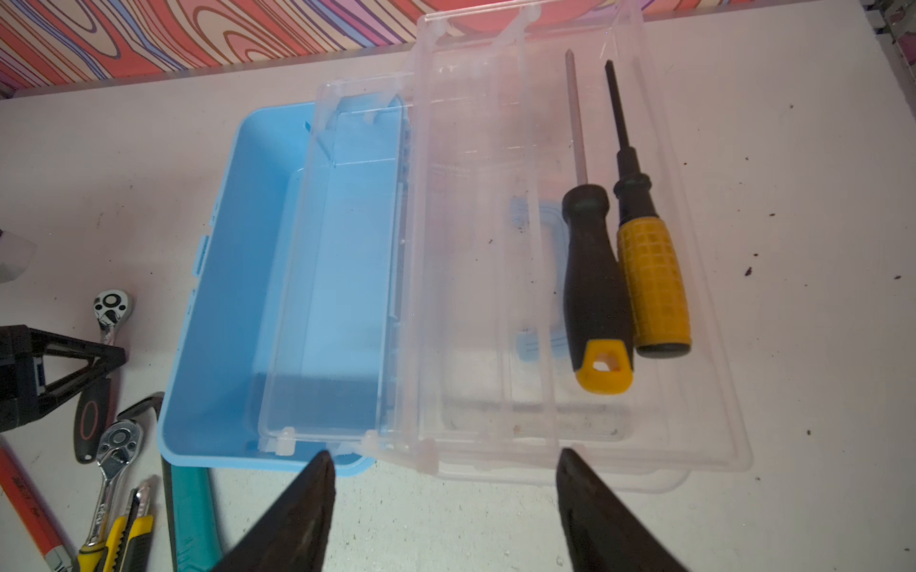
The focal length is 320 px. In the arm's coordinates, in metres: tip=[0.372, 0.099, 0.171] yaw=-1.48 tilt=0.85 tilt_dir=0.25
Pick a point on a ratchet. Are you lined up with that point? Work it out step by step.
Ratchet: at (112, 301)
Spot straight below the gripper: (474, 436)
Offset right in the image ≈ -0.369 m
Offset up in the image ≈ 0.122 m
Image right, in the arm's axes = (cos(yaw), sin(yaw)) = (cos(-1.48), sin(-1.48)) = (0.091, -0.996)
Image up, in the arm's axes = (-sin(yaw), cos(yaw)) = (0.996, 0.091)
Move = offset right × image right + offset up × image up = -0.369 × (0.091, -0.996) + 0.122 × (0.996, 0.091) = (0.088, 0.379) m
Target = tip + move = (0.372, 0.099) + (0.088, 0.379) = (0.460, 0.478) m
Length of the move = √(0.088² + 0.379²) = 0.389 m
Lined up (within 0.02 m)? 0.389 ≥ 0.02, so no
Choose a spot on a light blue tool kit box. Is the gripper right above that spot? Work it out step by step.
Light blue tool kit box: at (237, 277)
Spot straight below the gripper: (474, 436)
Offset right in the image ≈ -0.191 m
Offset up in the image ≈ 0.119 m
Image right, in the arm's axes = (cos(yaw), sin(yaw)) = (cos(-1.48), sin(-1.48)) = (0.091, -0.996)
Image up, in the arm's axes = (-sin(yaw), cos(yaw)) = (0.996, 0.091)
Move = offset right × image right + offset up × image up = -0.191 × (0.091, -0.996) + 0.119 × (0.996, 0.091) = (0.101, 0.201) m
Target = tip + move = (0.372, 0.099) + (0.101, 0.201) = (0.473, 0.300) m
Length of the move = √(0.101² + 0.201²) = 0.225 m
Lined up (within 0.02 m)? 0.225 ≥ 0.02, so no
